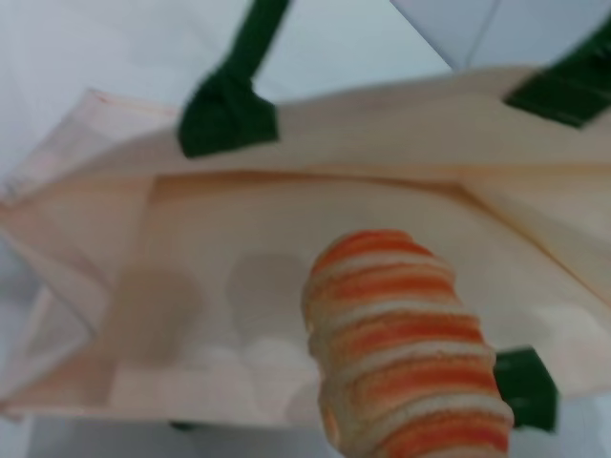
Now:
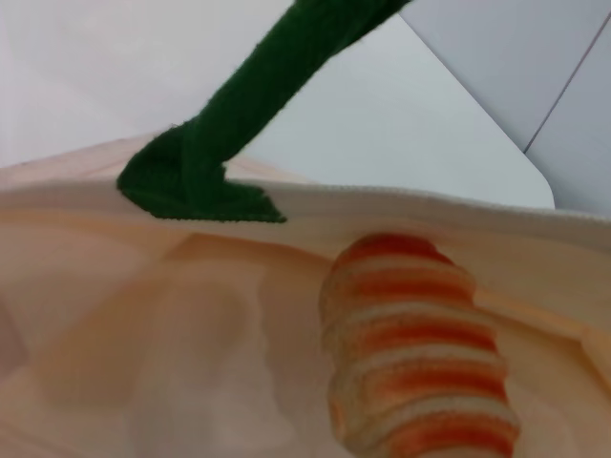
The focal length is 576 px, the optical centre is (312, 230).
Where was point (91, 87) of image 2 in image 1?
[83, 24]
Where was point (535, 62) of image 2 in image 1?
out of view
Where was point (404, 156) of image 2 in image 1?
[357, 80]
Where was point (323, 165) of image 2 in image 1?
[288, 87]
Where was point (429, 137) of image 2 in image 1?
[378, 64]
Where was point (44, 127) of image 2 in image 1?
[49, 58]
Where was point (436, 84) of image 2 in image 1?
[384, 19]
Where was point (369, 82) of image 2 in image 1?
[325, 18]
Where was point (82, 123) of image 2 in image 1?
[80, 54]
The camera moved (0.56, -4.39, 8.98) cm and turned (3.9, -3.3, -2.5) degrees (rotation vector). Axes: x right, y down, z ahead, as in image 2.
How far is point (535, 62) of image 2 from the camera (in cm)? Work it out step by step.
Match in image 1: out of view, so can't triangulate
Depth: about 50.9 cm
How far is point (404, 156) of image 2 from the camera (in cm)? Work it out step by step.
Match in image 1: (357, 80)
Lens distortion: small
With the camera's turn undone = (357, 80) rotated by (-3.9, 3.3, 2.5) degrees = (395, 123)
Disparity in y = 123 - 156 = -33 px
Pixels from centre = 123 - 230 = -107 px
Depth = (focal length * move down - pixels from centre * move ahead) / disparity = (576 * (-4.39) - (-107) * 8.98) / (-33) = (-2528.64 - (-960.86)) / (-33) = -1567.78 / (-33) = 47.5 cm
